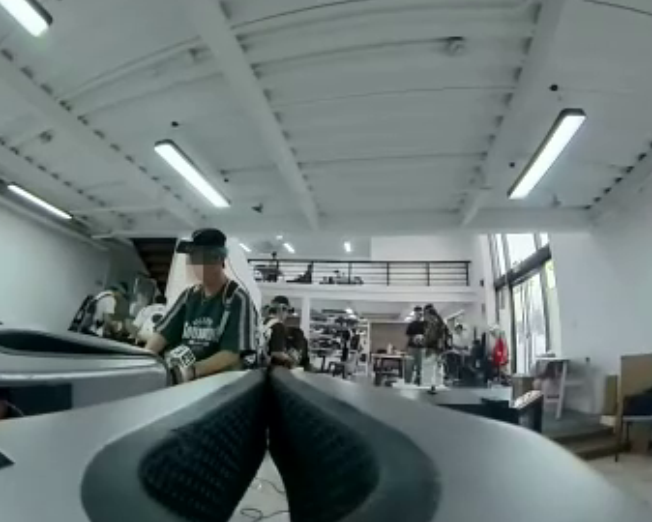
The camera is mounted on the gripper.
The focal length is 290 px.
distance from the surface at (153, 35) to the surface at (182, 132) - 114 centimetres
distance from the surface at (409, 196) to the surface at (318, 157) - 140 centimetres
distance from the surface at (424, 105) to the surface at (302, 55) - 110 centimetres
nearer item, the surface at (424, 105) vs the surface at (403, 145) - The surface at (424, 105)
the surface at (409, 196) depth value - 375 centimetres
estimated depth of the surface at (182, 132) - 255 centimetres
